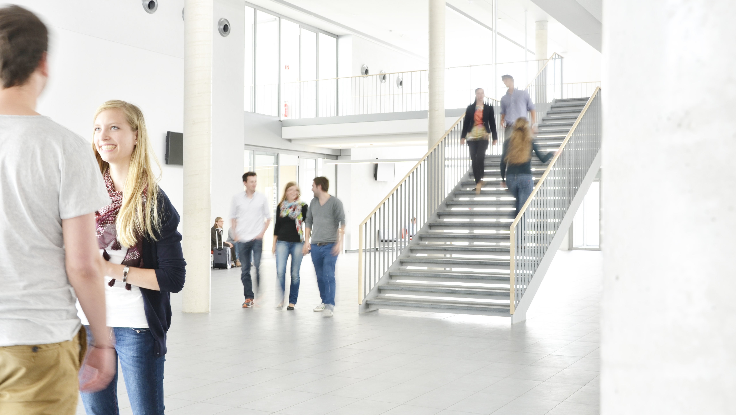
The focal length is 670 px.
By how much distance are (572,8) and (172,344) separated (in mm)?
7922

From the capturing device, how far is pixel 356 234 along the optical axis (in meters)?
24.0

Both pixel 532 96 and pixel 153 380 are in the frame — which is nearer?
pixel 153 380

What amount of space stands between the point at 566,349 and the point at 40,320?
5602mm

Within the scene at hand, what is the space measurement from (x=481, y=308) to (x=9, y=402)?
22.6 feet

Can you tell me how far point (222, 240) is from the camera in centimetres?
1567

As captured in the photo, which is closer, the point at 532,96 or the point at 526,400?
the point at 526,400

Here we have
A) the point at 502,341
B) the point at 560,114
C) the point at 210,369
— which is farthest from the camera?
the point at 560,114

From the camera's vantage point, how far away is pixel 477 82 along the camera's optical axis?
26.2 meters

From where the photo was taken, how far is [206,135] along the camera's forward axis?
28.2ft

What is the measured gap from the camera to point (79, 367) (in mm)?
1577

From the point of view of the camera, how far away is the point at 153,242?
7.40ft

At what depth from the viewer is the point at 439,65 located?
1173 centimetres

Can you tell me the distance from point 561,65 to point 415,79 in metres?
10.7

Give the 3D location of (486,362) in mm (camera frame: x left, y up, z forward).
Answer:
(-1011, -1322, 5727)

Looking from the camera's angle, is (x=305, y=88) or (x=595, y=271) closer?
(x=595, y=271)

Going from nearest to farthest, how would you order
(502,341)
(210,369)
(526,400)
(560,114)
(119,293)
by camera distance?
(119,293)
(526,400)
(210,369)
(502,341)
(560,114)

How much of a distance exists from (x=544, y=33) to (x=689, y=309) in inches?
794

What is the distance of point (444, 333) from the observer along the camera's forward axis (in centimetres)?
717

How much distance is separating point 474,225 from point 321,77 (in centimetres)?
1399

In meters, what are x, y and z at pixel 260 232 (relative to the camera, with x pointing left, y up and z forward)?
(1.33, -0.31, 8.34)

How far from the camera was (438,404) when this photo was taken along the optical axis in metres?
4.43

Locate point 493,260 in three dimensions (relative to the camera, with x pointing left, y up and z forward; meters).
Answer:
(-1.65, -0.70, 8.87)
